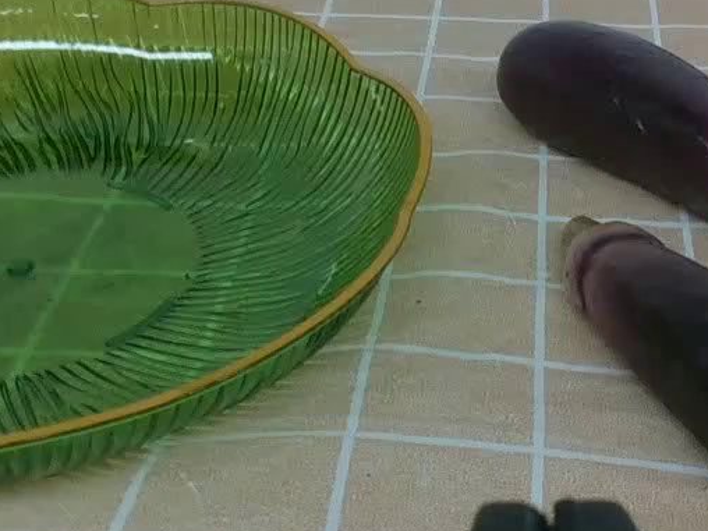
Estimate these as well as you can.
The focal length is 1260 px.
Question: is the surface at <659, 381> further away than 20 cm from cam
Write 1 for yes and 0 for no.
Answer: 1

Question: what is distance of the surface at <248, 212> to the camera
(in centimetres)
Answer: about 42.2 cm

Question: Is the gap between the camera and the surface at <209, 77> smaller than 70 cm? Write 1 for yes and 0 for no.
Answer: 1

Question: The surface at <57, 148> vs the surface at <229, 314>: is the first one nearer the camera? Write 1 for yes and 0 for no.
Answer: 0

Question: Quick check: how far is the surface at <659, 381> from the surface at <57, 148>? (in centimetres)
Answer: about 23.7 cm

Question: Give me the depth of the surface at <705, 95>. (in centimetres)
Answer: about 41.1 cm

